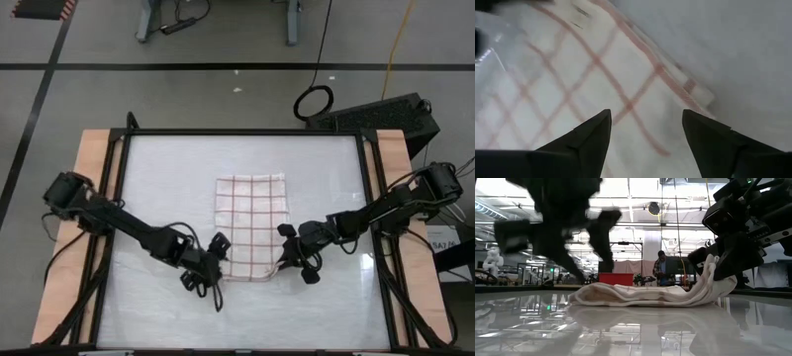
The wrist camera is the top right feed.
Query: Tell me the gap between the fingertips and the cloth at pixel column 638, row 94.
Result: 0.043 meters.
